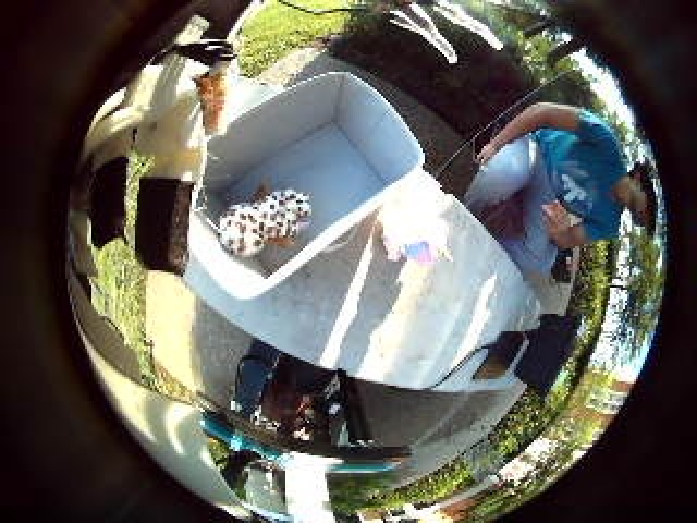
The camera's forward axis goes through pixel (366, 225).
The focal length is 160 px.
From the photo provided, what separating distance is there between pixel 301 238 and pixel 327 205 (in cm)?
8.9

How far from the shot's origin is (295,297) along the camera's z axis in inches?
13.56

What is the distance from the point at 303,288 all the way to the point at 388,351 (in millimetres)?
289

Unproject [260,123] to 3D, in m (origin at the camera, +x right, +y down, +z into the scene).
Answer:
(-0.170, -0.195, 0.202)

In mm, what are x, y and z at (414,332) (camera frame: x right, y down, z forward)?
(142, 253, 410)

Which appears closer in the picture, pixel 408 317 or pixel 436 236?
pixel 436 236

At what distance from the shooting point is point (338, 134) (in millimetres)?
347

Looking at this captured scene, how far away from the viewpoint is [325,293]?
358 millimetres

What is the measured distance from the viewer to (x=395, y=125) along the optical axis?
0.232 metres

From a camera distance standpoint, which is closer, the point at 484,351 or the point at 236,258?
the point at 236,258

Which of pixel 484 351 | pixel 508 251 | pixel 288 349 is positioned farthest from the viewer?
pixel 508 251

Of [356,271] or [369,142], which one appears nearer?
[369,142]

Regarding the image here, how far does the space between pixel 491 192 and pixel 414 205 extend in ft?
1.206

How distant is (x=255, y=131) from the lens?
0.212 meters

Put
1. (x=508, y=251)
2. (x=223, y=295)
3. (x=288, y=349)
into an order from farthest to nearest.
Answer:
1. (x=508, y=251)
2. (x=288, y=349)
3. (x=223, y=295)

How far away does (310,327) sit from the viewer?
354mm

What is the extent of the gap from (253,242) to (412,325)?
0.423 metres

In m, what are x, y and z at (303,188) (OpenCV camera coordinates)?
(-0.129, -0.113, 0.332)

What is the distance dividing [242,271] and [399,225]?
29.0 centimetres

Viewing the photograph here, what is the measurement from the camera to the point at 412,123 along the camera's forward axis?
3.159 feet

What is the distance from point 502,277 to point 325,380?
792mm

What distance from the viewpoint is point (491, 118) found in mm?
825

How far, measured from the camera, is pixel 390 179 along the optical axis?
0.335 meters
